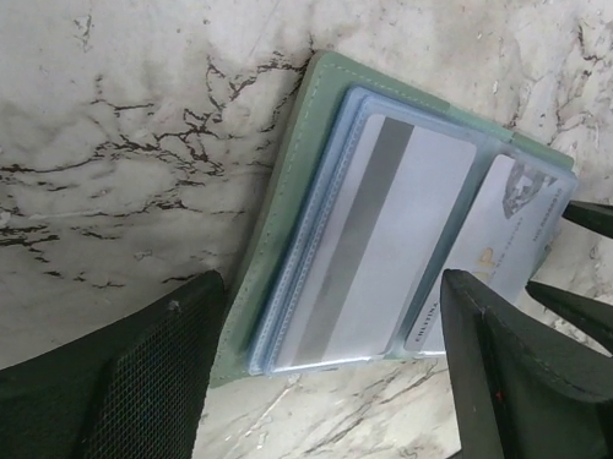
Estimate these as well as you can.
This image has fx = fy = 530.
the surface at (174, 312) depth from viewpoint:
112 mm
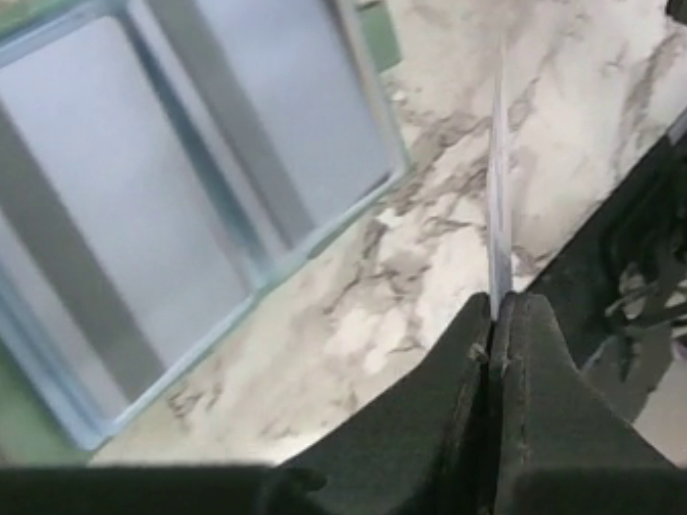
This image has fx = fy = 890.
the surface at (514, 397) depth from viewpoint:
96 mm
